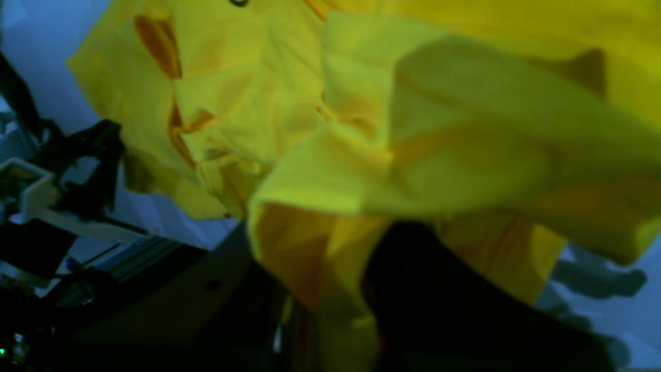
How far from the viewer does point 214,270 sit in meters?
0.06

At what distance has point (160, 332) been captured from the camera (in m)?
0.04

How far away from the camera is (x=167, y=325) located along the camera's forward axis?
47 millimetres

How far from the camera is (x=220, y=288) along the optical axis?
0.182ft

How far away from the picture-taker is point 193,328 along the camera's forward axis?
46 millimetres

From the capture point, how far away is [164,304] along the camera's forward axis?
51 mm
